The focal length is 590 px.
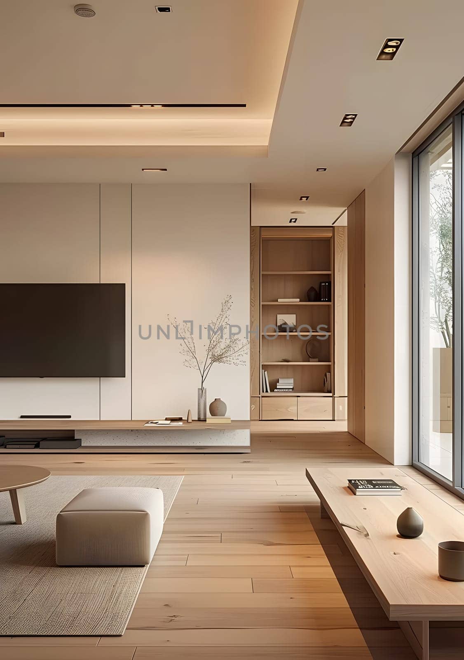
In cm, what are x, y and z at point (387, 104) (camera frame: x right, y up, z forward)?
(106, 152, 397)

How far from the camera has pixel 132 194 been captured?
5922mm

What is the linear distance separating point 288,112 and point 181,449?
3244 millimetres

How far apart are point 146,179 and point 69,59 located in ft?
6.11

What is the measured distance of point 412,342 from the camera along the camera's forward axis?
5031mm

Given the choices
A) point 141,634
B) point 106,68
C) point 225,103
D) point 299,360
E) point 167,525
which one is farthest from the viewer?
point 299,360

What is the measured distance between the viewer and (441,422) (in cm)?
437

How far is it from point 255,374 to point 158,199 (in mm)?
3200

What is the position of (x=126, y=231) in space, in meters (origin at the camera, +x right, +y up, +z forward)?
(-1.06, 0.99, 5.91)

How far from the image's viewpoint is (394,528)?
2.51m

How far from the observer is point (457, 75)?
11.5 ft

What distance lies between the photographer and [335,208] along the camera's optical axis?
722 cm

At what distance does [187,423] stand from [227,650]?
11.9ft

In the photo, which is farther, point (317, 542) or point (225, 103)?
point (225, 103)

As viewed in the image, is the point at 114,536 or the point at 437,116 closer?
the point at 114,536

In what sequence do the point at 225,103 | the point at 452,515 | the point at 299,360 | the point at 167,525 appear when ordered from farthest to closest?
the point at 299,360 > the point at 225,103 > the point at 167,525 > the point at 452,515

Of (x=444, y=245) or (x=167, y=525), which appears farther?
(x=444, y=245)

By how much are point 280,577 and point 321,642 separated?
590mm

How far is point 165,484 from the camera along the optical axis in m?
4.31

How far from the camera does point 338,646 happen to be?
2031 mm

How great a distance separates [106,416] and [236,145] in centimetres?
289

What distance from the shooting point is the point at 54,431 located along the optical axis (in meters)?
6.00

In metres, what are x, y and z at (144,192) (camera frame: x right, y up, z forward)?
(-0.88, 1.39, 5.92)
